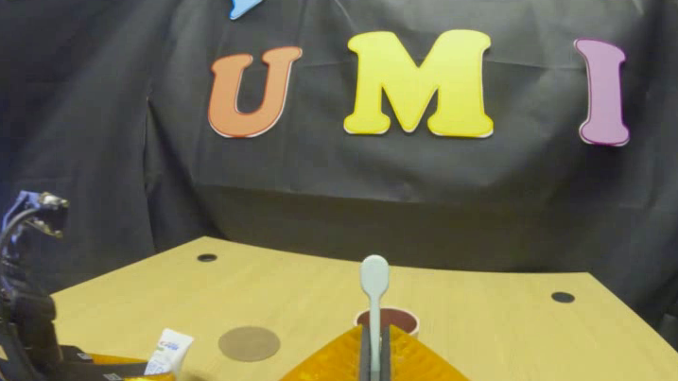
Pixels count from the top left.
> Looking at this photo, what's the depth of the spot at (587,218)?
Depth: 53.0 centimeters.
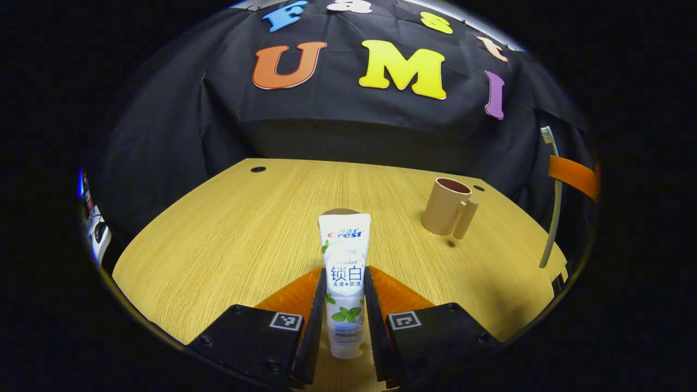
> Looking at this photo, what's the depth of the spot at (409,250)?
Depth: 25.3 centimeters.
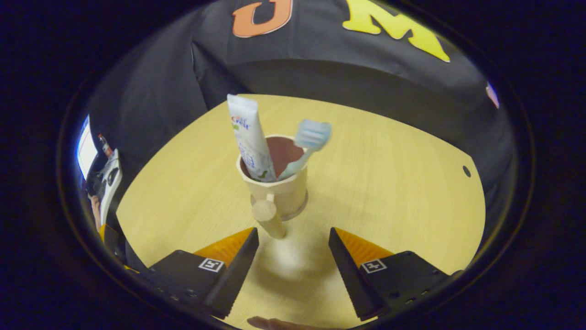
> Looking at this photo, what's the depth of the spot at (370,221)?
Depth: 20.2 centimeters.
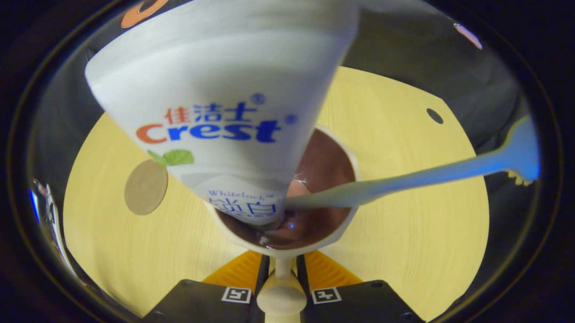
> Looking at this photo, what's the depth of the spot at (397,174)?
Depth: 20.7 centimeters.
